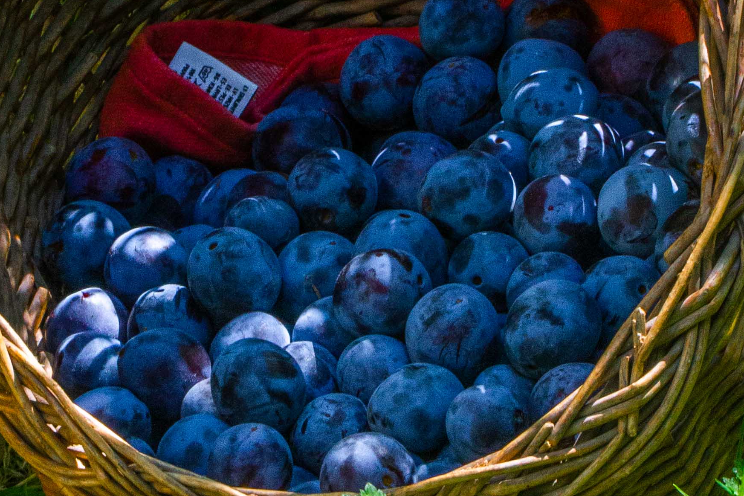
What is the true length of the pile of plums, not its size in pixels?

around 28.7 cm

Measure the straight-line distance from the pile of plums @ <380, 253> to the red cloth @ <321, 56>.

around 17.5 cm

camera to the pile of plums distance pls

around 111.0 cm

